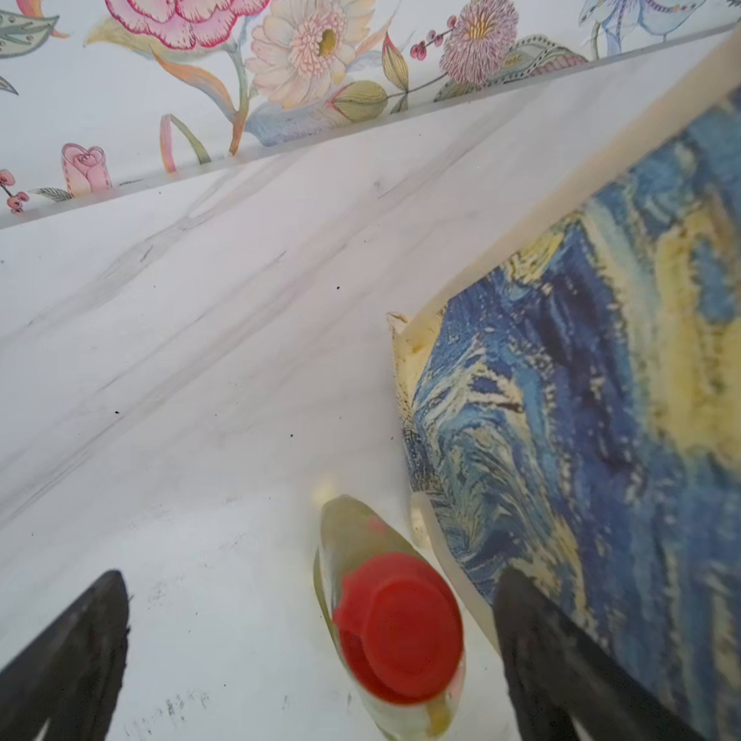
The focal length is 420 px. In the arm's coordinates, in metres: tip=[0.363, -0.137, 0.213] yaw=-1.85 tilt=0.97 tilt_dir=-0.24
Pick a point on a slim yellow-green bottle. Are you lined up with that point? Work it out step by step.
Slim yellow-green bottle: pixel (387, 601)
Going straight down, the gripper lands at: (331, 599)
Gap right in the image ≈ 0.016 m
Gap up in the image ≈ -0.002 m
Image right, in the arm's axes = (cos(yaw), sin(yaw)) = (cos(-1.85), sin(-1.85)) = (-0.276, -0.961)
Image up, in the arm's axes = (-sin(yaw), cos(yaw)) = (0.961, -0.276)
Move = gap right × image right + gap up × image up = 0.016 × (-0.276, -0.961) + (-0.002) × (0.961, -0.276) = (-0.006, -0.015) m
New position = tip + move = (0.363, -0.137) + (-0.006, -0.015) = (0.357, -0.152) m
Distance to move = √((-0.006)² + (-0.015)²) = 0.016 m
Lined up (within 0.02 m)? 0.016 < 0.02, so yes
